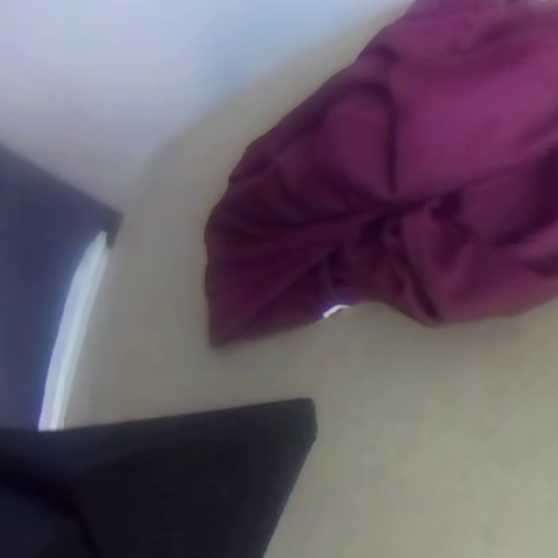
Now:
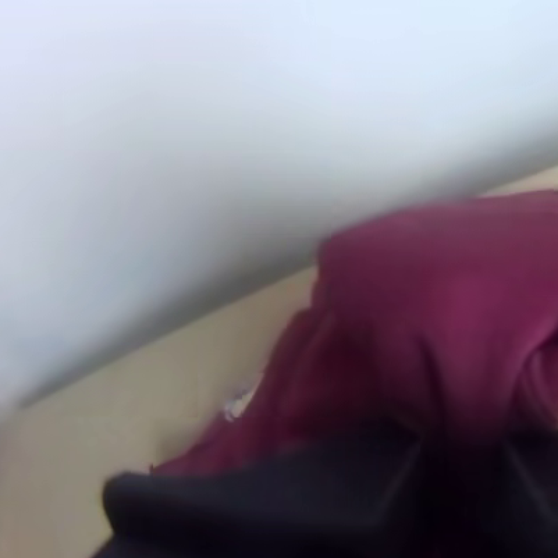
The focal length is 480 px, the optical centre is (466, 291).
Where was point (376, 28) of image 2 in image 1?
out of view
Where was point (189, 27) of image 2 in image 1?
out of view
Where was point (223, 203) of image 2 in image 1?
out of view
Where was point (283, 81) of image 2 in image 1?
out of view
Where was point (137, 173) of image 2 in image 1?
out of view
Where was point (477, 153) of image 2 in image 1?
out of view
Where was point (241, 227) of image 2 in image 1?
out of view
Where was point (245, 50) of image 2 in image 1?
out of view
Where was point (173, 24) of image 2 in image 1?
out of view
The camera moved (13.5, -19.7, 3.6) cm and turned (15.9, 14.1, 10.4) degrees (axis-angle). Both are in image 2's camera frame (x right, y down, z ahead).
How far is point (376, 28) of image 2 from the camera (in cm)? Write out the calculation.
In image 1: out of view, so can't triangulate
Estimated depth ≈ 29.3 cm
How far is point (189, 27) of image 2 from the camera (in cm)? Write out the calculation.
In image 1: out of view, so can't triangulate
Estimated depth ≈ 25.9 cm
